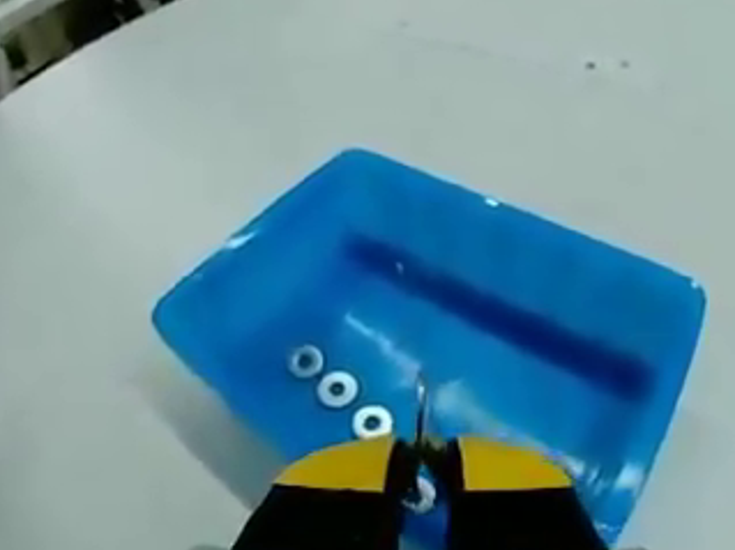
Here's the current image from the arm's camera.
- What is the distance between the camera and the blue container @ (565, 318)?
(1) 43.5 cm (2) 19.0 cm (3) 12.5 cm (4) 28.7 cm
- 2
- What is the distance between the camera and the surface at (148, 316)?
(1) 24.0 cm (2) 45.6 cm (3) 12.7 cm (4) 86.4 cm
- 1
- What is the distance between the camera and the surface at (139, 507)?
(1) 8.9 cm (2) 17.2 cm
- 2
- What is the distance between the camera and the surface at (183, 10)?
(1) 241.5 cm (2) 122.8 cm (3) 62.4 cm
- 3
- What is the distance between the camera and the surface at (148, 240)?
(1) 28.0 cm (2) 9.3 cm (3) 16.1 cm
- 1
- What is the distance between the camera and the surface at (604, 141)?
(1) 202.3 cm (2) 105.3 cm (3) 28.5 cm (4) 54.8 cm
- 3
